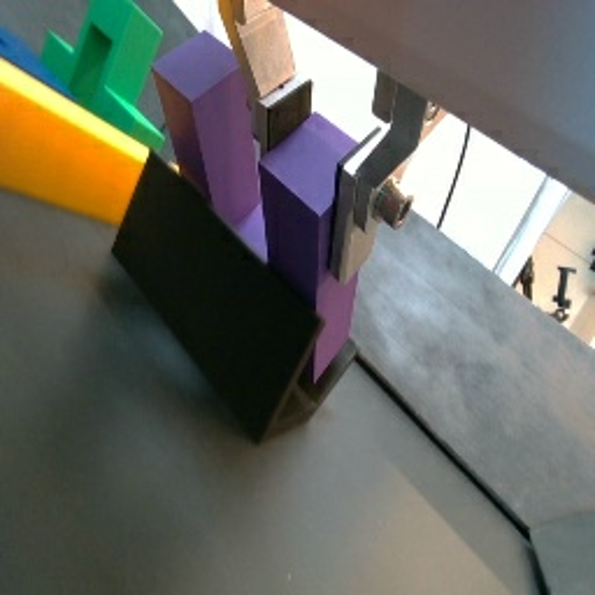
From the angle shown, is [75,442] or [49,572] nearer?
[49,572]

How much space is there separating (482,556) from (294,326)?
17.2cm

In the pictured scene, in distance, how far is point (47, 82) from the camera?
24.9 cm

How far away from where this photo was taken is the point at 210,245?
0.171 meters

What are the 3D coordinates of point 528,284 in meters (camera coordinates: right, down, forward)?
(0.538, -0.026, 0.814)

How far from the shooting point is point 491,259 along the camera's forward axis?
0.510 m

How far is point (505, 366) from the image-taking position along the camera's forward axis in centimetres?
37.9

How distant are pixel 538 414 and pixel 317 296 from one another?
324 millimetres

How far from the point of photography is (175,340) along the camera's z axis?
0.175m

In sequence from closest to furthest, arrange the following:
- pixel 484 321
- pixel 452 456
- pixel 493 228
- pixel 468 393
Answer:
pixel 452 456, pixel 468 393, pixel 484 321, pixel 493 228

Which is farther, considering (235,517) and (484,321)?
(484,321)

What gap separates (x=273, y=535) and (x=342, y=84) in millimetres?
697

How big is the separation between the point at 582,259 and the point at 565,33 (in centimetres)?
234.8

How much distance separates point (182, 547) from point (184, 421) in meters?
0.043

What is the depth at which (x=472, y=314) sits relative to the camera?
40.9 cm

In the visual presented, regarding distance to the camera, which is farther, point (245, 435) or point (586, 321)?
point (586, 321)

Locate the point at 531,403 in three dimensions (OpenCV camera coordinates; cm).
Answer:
(24.0, 7.7, 36.0)

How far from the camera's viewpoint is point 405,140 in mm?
103

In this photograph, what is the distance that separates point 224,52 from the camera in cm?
16.2

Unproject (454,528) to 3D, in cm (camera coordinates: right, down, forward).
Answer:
(10.1, 10.6, 22.2)

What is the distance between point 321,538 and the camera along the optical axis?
136 mm

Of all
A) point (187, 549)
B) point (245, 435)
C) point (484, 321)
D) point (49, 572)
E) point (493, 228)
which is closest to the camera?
point (49, 572)

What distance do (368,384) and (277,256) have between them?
0.224 m
